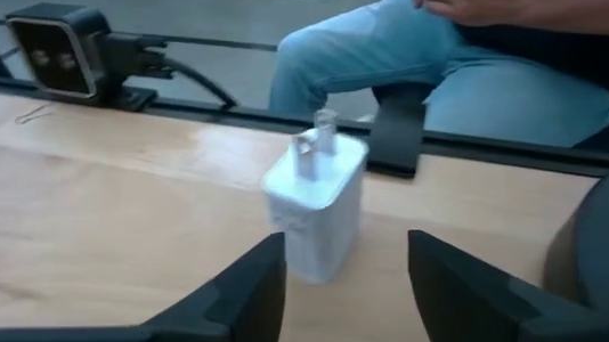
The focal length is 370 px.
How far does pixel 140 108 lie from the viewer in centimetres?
22.4

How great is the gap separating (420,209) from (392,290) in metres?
0.042

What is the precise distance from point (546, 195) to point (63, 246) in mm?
207

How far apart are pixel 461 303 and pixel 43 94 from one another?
0.267 m

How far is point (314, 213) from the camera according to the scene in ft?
0.356

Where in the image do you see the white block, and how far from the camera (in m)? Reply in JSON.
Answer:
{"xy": [315, 211], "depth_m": 0.108}

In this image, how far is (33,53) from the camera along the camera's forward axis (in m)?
0.210

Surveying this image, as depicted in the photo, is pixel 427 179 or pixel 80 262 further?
pixel 427 179

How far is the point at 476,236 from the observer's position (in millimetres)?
146

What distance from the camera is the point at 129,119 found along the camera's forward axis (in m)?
0.216

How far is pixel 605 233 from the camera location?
0.114 metres

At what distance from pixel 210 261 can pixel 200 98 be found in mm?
117

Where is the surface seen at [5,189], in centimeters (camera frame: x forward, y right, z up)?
(17.8, -14.4, -0.9)

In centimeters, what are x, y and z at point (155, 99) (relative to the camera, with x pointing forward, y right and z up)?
(22.8, -9.1, 4.4)

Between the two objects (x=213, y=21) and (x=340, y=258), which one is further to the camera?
(x=213, y=21)

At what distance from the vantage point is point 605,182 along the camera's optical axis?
129 mm

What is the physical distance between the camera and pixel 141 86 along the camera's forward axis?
22.8 cm

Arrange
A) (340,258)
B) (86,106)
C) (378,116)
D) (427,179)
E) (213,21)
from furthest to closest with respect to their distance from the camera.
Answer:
(213,21) > (86,106) > (378,116) > (427,179) > (340,258)
